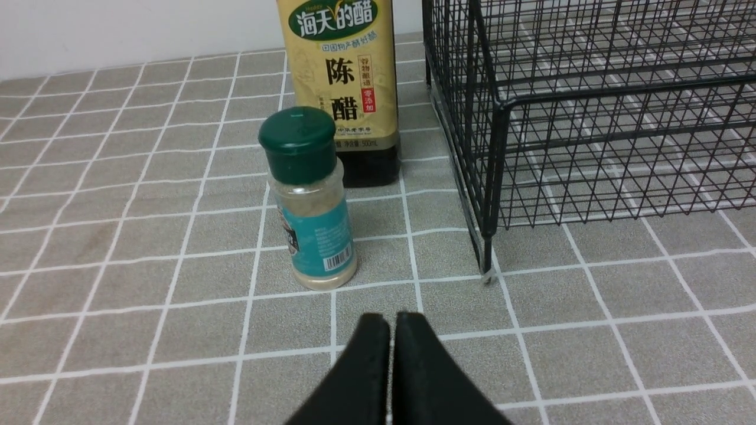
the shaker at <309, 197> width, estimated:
1.3 inches
